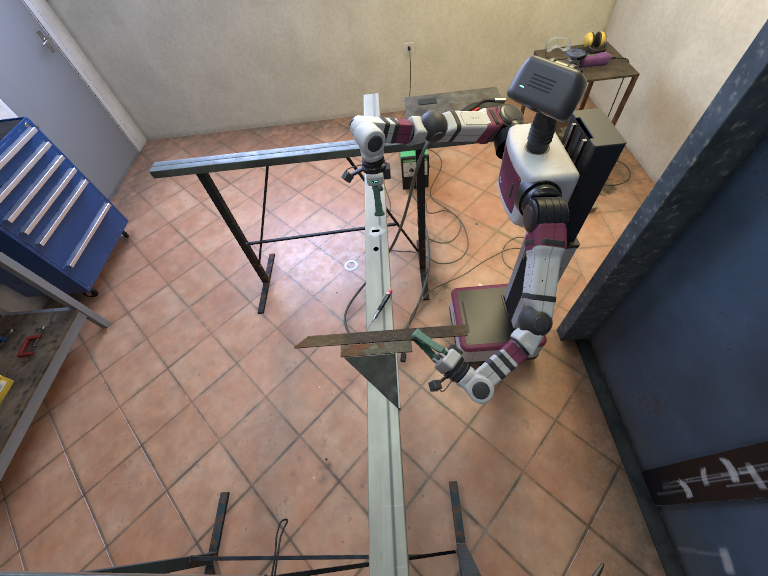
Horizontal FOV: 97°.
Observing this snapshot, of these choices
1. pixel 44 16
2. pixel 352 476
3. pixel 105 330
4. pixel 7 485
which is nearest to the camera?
pixel 352 476

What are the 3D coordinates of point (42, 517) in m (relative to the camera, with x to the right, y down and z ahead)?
(-1.670, 1.122, 1.671)

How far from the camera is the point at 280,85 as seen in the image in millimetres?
3220

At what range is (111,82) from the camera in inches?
123.89

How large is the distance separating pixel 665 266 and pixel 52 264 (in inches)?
125.44

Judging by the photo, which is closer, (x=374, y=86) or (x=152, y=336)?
(x=152, y=336)

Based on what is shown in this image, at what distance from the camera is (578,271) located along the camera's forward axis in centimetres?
217.1

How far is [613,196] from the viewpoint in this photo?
8.230 ft

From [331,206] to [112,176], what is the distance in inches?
85.05

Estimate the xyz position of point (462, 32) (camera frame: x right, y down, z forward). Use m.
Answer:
(0.672, -2.186, 2.923)

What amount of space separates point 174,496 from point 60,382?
3.700 feet

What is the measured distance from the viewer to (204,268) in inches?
98.43

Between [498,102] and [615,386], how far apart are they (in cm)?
148.6

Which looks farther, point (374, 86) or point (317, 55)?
point (374, 86)

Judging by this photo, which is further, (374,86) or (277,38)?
(374,86)

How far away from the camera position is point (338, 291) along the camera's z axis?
89.20 inches

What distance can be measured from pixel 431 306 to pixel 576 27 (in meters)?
2.818

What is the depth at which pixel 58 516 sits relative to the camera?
5.471ft

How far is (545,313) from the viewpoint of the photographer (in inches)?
35.60

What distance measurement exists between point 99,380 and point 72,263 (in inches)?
30.24

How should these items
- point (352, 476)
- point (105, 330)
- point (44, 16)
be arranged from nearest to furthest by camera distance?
1. point (352, 476)
2. point (105, 330)
3. point (44, 16)

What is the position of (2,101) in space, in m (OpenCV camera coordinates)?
(-2.567, -1.255, 2.299)

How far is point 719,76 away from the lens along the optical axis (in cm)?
197.9
